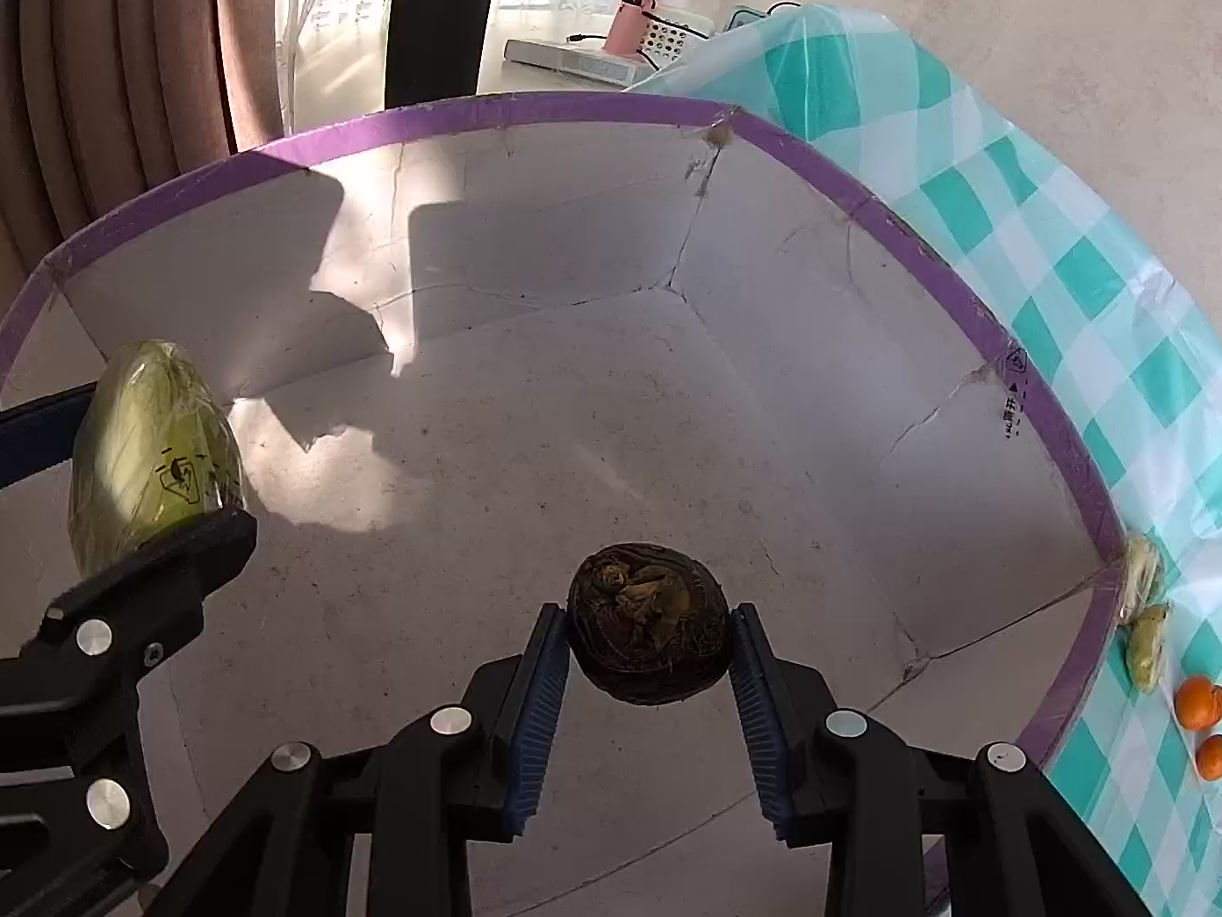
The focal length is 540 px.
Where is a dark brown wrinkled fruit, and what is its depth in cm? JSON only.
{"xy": [650, 636], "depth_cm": 10.8}
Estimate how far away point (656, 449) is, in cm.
23.9
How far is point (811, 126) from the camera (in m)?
0.23
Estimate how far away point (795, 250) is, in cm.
21.7
